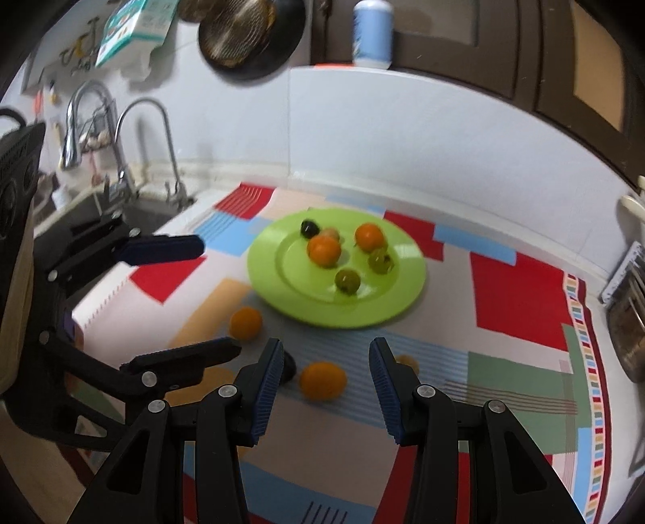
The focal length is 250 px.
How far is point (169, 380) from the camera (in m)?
0.086
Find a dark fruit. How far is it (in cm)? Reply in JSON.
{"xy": [310, 228], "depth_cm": 33.0}
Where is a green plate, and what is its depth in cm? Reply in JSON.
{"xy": [298, 288], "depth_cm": 27.5}
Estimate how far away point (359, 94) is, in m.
0.295
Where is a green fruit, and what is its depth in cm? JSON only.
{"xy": [348, 281], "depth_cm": 25.8}
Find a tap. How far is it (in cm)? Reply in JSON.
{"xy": [180, 197], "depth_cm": 43.4}
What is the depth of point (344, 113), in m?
0.324
